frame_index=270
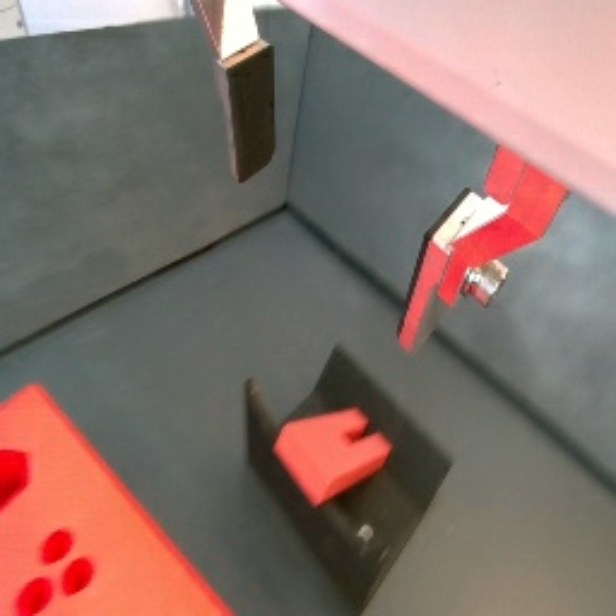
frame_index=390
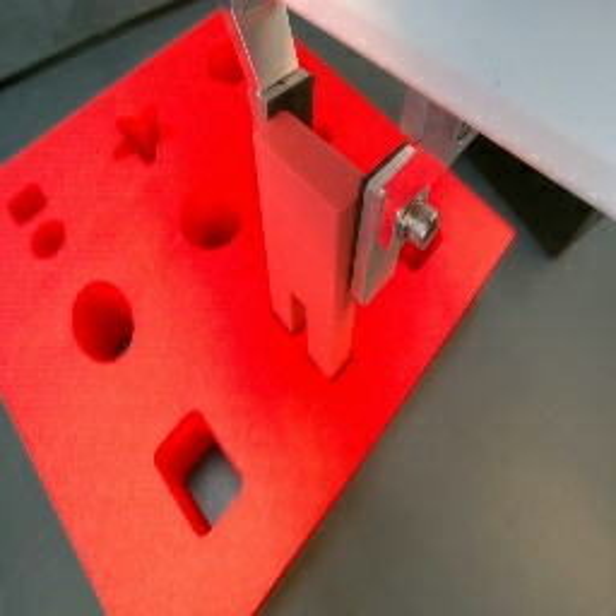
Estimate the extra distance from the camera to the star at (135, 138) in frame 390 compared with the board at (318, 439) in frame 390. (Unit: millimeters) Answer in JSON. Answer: {"answer_mm": 75}
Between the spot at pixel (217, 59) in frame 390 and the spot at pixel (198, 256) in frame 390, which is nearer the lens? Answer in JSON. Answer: {"answer": "spot at pixel (198, 256) in frame 390"}
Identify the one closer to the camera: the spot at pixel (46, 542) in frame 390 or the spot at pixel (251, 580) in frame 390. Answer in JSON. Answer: {"answer": "spot at pixel (251, 580) in frame 390"}
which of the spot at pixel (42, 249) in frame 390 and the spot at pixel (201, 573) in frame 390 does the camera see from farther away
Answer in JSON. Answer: {"answer": "spot at pixel (42, 249) in frame 390"}
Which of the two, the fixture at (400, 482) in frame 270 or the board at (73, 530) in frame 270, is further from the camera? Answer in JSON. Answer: {"answer": "fixture"}
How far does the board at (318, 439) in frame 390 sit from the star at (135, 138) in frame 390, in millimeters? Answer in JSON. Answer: {"answer_mm": 184}
